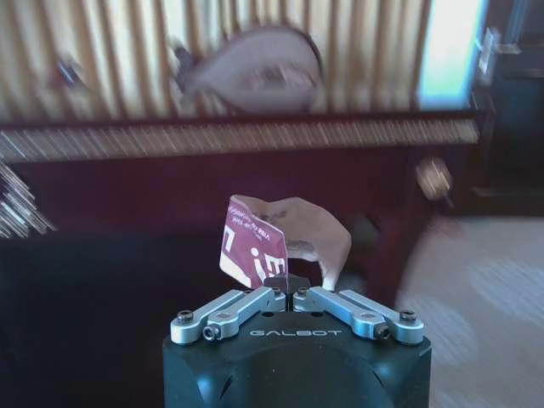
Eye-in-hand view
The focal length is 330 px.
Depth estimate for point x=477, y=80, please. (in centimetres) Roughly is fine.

The depth is 170 cm.

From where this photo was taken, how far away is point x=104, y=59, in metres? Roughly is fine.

2.21 m from the camera.

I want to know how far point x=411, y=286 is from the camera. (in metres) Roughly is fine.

Depth: 1.40 m.

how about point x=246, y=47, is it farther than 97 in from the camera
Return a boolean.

false

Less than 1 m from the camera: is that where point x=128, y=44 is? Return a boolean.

false

